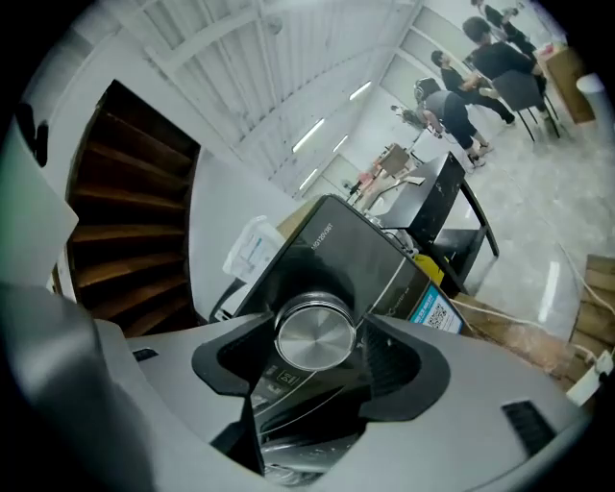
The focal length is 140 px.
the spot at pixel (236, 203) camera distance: 153.2 centimeters
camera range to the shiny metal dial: 9.1 centimeters
